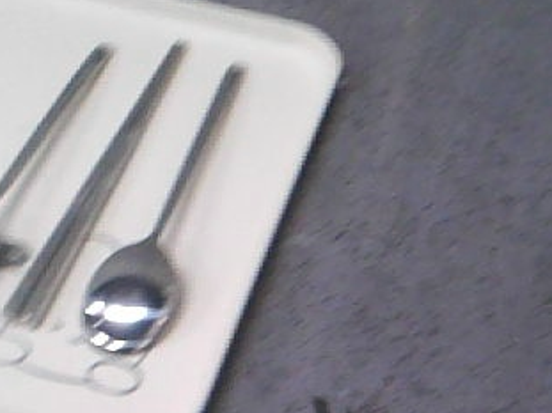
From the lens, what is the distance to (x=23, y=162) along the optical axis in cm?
40.7

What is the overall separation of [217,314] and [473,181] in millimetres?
145

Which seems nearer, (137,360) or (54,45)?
(137,360)

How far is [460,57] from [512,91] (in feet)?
0.120

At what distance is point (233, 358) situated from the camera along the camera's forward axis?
340mm

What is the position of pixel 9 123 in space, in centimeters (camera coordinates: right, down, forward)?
(-12.8, -4.0, 42.9)

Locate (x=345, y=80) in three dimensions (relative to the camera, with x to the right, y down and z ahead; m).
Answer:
(0.037, -0.067, 0.467)

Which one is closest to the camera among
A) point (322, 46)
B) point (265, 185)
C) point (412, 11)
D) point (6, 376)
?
point (6, 376)

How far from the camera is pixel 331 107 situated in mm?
451

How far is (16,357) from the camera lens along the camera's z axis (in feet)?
1.102

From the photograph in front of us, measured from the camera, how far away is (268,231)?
0.375 meters

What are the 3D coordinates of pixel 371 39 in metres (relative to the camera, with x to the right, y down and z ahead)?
(0.054, -0.093, 0.494)

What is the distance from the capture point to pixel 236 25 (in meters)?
0.482

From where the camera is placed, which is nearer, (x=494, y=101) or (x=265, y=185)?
(x=265, y=185)

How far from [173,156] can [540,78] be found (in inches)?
8.11

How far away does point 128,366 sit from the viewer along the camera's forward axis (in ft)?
1.096

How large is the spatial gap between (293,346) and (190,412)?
0.180 ft

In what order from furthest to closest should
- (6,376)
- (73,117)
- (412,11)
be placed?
(412,11) → (73,117) → (6,376)

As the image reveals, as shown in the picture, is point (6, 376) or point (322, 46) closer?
point (6, 376)

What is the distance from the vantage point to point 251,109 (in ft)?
1.458

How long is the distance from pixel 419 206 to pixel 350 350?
0.294 ft

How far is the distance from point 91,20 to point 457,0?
21.2 centimetres

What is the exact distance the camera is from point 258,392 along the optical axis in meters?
0.329
